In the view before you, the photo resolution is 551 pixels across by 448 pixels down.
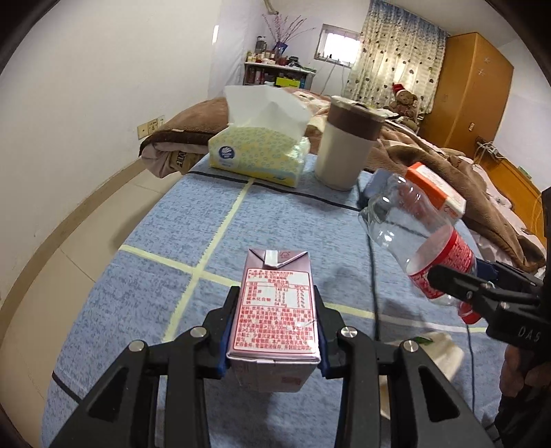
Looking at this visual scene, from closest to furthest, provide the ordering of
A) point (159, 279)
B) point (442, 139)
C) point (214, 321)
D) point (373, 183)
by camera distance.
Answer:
point (214, 321) → point (159, 279) → point (373, 183) → point (442, 139)

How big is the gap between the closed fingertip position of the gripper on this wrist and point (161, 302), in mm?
91

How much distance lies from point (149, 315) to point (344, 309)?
162 millimetres

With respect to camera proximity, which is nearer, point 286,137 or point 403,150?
point 286,137

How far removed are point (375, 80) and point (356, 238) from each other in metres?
2.538

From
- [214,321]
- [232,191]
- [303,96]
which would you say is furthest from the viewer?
[303,96]

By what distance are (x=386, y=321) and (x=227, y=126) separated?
1.737 ft

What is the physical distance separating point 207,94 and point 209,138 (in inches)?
54.16

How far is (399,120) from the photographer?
1728mm

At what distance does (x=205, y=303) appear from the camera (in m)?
0.155

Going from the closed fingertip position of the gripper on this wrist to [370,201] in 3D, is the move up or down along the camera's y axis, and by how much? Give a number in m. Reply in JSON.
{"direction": "up", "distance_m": 0.062}

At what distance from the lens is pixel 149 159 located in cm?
55.0

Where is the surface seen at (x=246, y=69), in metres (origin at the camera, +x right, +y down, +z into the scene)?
(-0.280, -1.810, 1.739)

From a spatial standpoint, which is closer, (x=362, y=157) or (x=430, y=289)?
(x=430, y=289)

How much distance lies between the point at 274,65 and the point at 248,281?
240.0cm

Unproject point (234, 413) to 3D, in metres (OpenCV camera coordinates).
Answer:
(-0.025, 0.116, 0.103)

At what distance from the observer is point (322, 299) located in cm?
17.6

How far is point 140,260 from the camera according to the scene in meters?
0.168

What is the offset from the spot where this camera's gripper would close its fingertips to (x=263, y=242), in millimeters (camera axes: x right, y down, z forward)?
(-9, -30, 79)

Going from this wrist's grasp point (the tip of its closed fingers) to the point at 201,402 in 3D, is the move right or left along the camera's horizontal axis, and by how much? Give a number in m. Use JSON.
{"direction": "left", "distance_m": 0.020}

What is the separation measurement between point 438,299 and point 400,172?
508mm

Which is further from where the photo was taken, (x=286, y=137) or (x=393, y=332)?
(x=286, y=137)

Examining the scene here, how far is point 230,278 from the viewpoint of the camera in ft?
0.576

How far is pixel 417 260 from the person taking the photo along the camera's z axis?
0.414 ft

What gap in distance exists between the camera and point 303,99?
3.519 feet

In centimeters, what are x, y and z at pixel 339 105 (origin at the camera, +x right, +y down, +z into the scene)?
(8.7, -17.4, 23.0)

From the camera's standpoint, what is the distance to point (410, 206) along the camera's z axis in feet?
0.414
